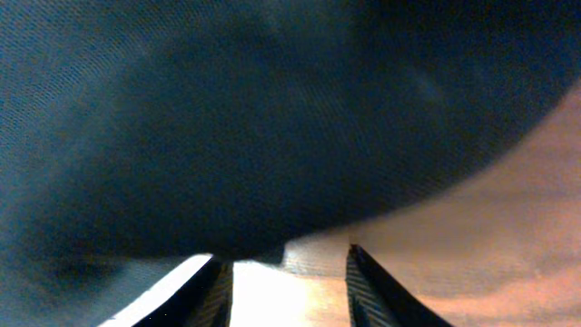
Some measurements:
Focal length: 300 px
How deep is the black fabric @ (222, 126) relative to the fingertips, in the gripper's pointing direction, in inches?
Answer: 0.9
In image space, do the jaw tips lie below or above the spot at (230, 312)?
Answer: Above.
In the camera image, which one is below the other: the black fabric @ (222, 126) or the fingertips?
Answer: The fingertips.
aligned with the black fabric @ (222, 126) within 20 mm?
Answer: No.
